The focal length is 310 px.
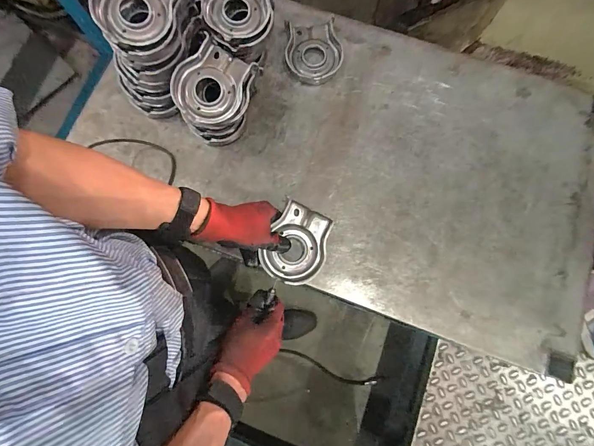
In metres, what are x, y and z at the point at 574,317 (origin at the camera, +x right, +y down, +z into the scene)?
(0.422, 0.143, 0.493)

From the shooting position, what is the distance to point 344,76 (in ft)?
1.906

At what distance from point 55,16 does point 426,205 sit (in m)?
1.959

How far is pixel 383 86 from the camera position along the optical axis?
0.576m

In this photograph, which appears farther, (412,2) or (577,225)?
(412,2)

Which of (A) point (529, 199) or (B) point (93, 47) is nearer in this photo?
(A) point (529, 199)

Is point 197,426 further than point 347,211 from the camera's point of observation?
No

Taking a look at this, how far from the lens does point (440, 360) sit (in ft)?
2.945

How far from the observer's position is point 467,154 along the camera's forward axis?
557 millimetres

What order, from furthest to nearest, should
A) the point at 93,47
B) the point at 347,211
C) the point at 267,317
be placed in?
the point at 93,47 → the point at 347,211 → the point at 267,317

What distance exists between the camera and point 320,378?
1.171 meters

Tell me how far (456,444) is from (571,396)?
348 mm

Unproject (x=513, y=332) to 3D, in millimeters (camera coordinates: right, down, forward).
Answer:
(329, 165, 492)

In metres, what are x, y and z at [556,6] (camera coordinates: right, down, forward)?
(0.424, -0.355, 0.513)

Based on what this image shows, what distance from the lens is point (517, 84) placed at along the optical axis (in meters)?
0.574

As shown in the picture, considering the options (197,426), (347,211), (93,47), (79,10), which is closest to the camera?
(197,426)

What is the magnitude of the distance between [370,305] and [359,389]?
2.705 feet

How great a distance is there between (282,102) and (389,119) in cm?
19.8

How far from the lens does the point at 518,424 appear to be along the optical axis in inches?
34.07

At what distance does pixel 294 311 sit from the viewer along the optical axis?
4.003ft

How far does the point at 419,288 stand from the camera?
502 millimetres

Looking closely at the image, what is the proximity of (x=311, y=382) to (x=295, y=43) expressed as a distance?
1.098 metres

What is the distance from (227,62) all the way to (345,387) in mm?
1116
